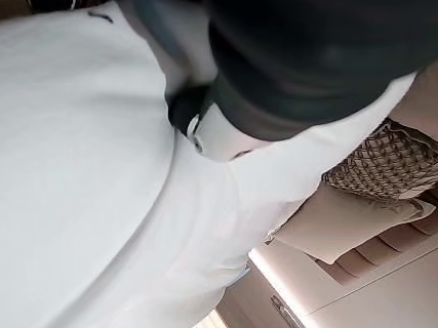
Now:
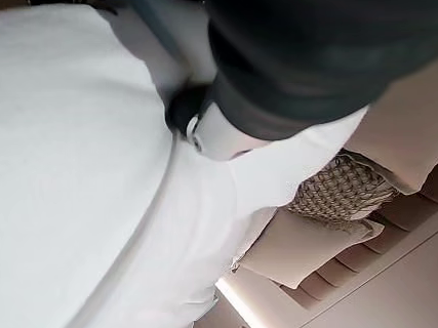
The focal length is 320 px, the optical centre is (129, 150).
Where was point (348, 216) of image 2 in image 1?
[396, 195]
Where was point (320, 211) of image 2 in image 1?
[366, 188]
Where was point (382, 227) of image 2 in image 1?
[433, 207]
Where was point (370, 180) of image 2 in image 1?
[425, 159]
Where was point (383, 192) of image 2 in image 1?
out of view
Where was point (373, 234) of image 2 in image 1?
[423, 214]
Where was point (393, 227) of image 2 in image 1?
out of view
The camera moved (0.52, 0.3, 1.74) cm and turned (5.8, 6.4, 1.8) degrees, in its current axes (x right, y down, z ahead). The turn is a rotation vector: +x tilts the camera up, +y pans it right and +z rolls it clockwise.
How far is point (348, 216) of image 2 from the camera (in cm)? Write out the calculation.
Same point in image 1: (396, 195)
Lens distortion: small
With the camera's turn undone = (396, 195) rotated by (-5.8, -6.4, -1.8) degrees = (346, 216)
Disparity in x = 346 − 348 = -2 px, too small to triangulate
Depth by eye ≈ 115.7 cm
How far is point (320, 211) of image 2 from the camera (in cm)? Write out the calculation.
Same point in image 1: (366, 188)
Lens distortion: small
With the camera's turn undone = (366, 188) rotated by (-5.8, -6.4, -1.8) degrees = (319, 211)
Disparity in x = 319 − 320 = -1 px, too small to triangulate
Depth by eye ≈ 125.5 cm
